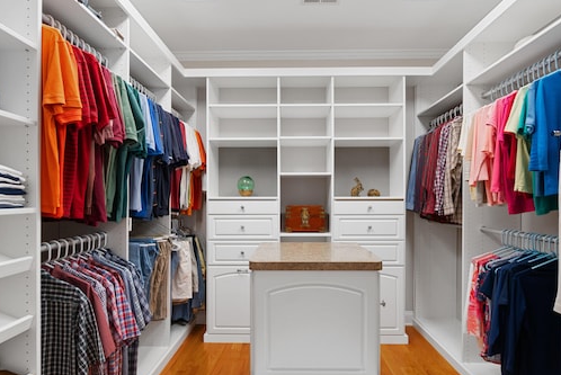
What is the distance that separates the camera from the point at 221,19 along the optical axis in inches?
134

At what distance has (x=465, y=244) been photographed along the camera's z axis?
2.85 metres

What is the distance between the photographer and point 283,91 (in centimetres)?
403

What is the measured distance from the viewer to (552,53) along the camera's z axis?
2.35m

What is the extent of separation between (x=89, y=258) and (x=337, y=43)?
2.88 metres

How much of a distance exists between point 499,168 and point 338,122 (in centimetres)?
191

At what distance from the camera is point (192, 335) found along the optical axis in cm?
368

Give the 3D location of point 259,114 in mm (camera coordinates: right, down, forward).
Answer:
(-192, -676, 3831)

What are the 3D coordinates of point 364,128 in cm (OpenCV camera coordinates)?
(81, -57, 399)

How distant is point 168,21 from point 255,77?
83 cm

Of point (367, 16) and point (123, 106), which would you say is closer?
point (123, 106)

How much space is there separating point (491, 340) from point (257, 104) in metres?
2.52

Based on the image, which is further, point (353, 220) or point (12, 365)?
point (353, 220)

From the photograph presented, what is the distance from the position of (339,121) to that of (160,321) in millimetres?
2387

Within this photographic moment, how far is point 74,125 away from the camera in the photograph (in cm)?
162

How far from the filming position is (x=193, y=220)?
4.02m

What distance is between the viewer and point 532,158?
192cm

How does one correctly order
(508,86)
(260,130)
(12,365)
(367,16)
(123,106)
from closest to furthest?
1. (12,365)
2. (123,106)
3. (508,86)
4. (367,16)
5. (260,130)

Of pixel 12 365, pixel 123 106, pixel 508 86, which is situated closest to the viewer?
pixel 12 365

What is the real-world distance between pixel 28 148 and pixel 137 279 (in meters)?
0.98

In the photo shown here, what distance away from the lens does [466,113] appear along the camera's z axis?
286 centimetres

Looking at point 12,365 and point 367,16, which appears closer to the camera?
point 12,365

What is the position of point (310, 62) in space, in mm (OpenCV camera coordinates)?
(294, -1230, 4084)
